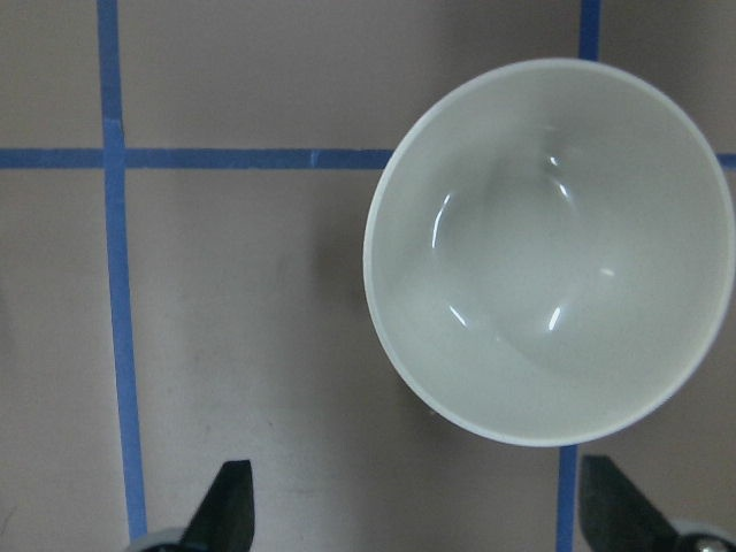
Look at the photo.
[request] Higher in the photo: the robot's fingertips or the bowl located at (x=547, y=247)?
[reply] the bowl located at (x=547, y=247)
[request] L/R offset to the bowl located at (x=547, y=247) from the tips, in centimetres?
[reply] right by 7.6 centimeters
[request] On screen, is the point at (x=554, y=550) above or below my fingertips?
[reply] below
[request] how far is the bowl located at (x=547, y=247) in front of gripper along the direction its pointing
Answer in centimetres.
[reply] 11.7 centimeters
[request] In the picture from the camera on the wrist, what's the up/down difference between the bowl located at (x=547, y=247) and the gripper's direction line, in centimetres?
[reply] up by 6.0 centimeters
